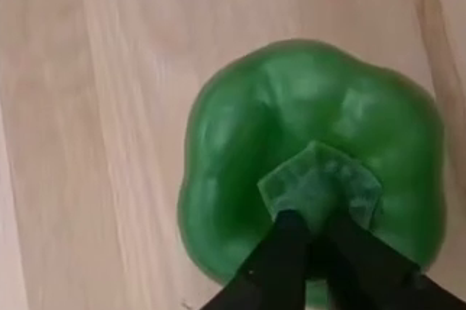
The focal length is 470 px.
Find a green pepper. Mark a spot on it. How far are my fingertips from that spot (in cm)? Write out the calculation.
Where the fingertips would meet: pixel (315, 243), depth ≈ 11.0 cm
Green pepper: pixel (314, 139), depth ≈ 11.5 cm
Ahead = object depth - fingertip depth = 11.5 - 11.0 = 0.5 cm
Right of the fingertips ≈ 0.0 cm
Down from the fingertips ≈ -2.4 cm
Straight-line distance = sqrt(ahead^2 + right^2 + down^2) = sqrt(0.5^2 + 0.0^2 + (-2.4)^2) = 2.5 cm
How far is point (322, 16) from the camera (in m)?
0.193
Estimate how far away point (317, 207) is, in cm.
10.7
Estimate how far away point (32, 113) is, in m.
0.209
